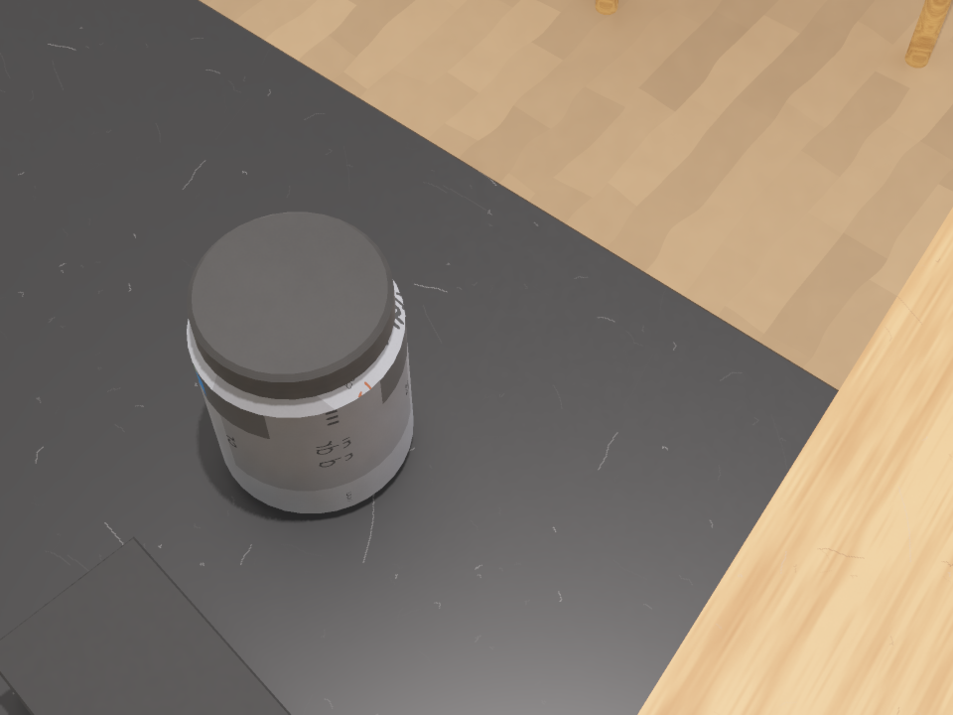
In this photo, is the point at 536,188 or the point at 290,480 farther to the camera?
the point at 536,188

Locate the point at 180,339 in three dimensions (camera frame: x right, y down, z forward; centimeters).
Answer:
(-12.3, -0.8, 58.8)

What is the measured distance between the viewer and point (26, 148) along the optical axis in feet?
2.11

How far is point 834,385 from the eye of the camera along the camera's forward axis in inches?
57.53

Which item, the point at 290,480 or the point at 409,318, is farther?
the point at 409,318

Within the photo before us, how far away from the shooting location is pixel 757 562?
1.751ft

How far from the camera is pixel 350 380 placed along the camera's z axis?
0.47 m

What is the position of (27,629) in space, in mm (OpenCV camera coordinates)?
(-152, 92, 476)

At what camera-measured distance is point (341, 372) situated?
1.534ft

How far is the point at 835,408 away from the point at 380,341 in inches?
7.94

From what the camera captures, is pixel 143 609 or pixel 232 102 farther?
pixel 232 102

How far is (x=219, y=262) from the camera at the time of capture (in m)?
0.48

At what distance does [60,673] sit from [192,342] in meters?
0.12

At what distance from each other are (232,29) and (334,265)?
244 mm

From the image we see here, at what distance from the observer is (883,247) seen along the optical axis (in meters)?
1.55

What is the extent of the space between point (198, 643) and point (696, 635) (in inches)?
7.08

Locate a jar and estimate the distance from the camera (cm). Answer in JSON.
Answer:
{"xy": [302, 360], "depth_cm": 46.4}

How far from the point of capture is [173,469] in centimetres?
55.6
